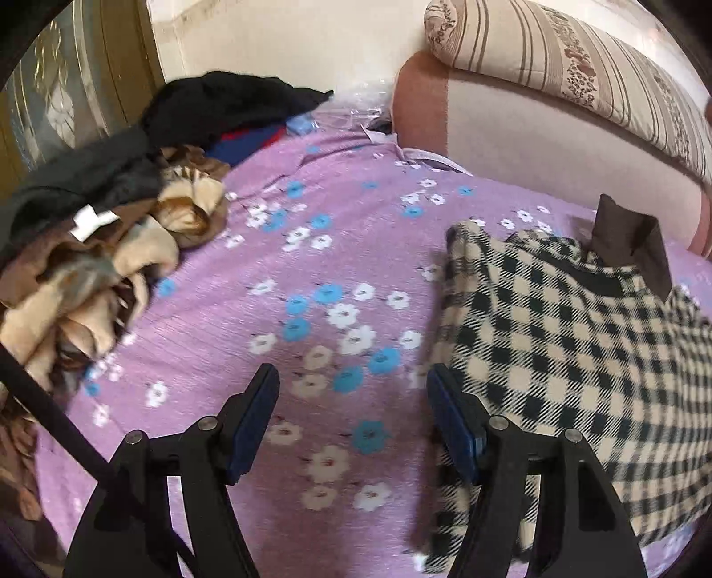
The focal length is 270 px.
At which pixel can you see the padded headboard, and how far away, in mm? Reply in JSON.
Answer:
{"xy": [556, 165], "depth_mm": 310}

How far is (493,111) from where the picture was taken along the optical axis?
31.0 cm

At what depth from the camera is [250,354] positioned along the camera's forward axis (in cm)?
19.4

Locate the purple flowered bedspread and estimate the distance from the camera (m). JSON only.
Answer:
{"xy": [276, 311], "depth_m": 0.219}

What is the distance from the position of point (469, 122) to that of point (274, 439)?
46.8 centimetres

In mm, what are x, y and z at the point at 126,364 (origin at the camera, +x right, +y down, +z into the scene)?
(-219, 65, 190)

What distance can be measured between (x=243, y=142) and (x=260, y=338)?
15.61 inches

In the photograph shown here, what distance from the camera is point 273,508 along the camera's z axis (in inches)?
4.81

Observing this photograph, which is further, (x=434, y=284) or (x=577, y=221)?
(x=577, y=221)

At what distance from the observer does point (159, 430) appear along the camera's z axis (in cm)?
15.1

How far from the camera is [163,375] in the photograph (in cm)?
18.3

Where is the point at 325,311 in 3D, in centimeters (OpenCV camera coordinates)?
(-2.2, 1.2, 21.6)

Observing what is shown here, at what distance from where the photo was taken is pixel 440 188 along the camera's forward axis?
1.086ft

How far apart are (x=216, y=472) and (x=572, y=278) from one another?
0.853 ft

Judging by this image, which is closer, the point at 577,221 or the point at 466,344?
the point at 466,344

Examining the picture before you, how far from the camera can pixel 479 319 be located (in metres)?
0.16

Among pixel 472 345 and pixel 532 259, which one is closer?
pixel 472 345

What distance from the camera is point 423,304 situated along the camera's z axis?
0.21 metres
